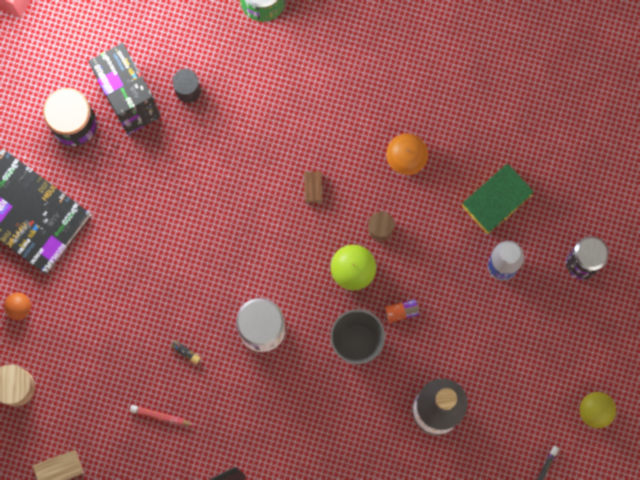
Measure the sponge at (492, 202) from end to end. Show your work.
Physical span ≈ 10.0 cm
Edges: (474, 219), (520, 178)
Span in the image = √((520 − 474)² + (219 − 178)²) = 62 px
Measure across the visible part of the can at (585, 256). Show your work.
Physical span ≈ 5.1 cm
Edges: (575, 246), (599, 269)
Span in the image = √((599 − 575)² + (269 − 246)²) = 33 px
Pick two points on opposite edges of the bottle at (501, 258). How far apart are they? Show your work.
Physical span ≈ 4.8 cm
Edges: (492, 253), (518, 268)
Span in the image = √((518 − 492)² + (268 − 253)²) = 30 px
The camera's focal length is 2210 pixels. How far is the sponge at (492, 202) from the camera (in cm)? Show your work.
Depth = focal length × physical span / span in the image = 2210 × 10.0 / 62 = 356.5 cm
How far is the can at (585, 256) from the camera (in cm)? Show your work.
Depth = focal length × physical span / span in the image = 2210 × 5.1 / 33 = 341.5 cm
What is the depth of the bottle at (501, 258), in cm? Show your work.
Depth = focal length × physical span / span in the image = 2210 × 4.8 / 30 = 353.6 cm
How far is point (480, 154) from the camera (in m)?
3.550
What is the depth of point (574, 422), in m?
3.491
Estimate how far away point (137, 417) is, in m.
3.494
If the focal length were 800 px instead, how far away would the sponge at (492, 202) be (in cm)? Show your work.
Depth = focal length × physical span / span in the image = 800 × 10.0 / 62 = 129.0 cm
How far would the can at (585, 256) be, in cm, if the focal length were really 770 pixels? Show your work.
Depth = focal length × physical span / span in the image = 770 × 5.1 / 33 = 119.0 cm
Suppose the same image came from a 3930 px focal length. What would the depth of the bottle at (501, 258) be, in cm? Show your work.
Depth = focal length × physical span / span in the image = 3930 × 4.8 / 30 = 628.8 cm
